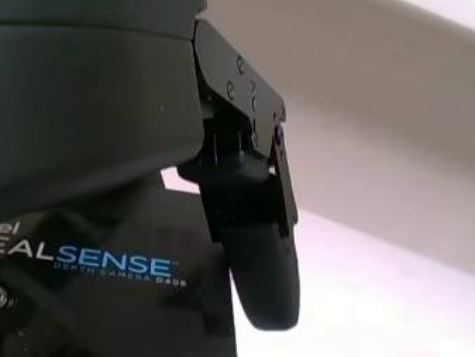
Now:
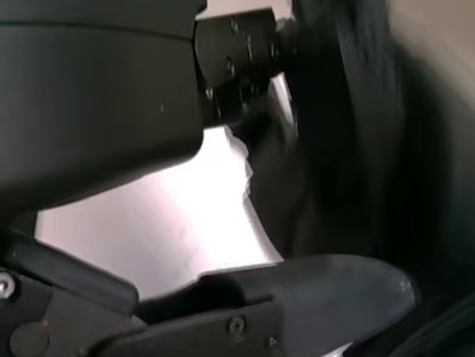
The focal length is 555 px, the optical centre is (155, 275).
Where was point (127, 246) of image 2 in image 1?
out of view
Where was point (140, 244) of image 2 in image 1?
out of view
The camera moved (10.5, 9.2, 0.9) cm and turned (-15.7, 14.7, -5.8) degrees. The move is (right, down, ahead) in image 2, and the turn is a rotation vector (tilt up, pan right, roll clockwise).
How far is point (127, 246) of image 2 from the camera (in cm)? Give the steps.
Match in image 1: out of view, so can't triangulate
Estimated depth ≈ 29.0 cm
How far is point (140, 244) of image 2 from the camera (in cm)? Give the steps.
Match in image 1: out of view, so can't triangulate
Estimated depth ≈ 29.5 cm
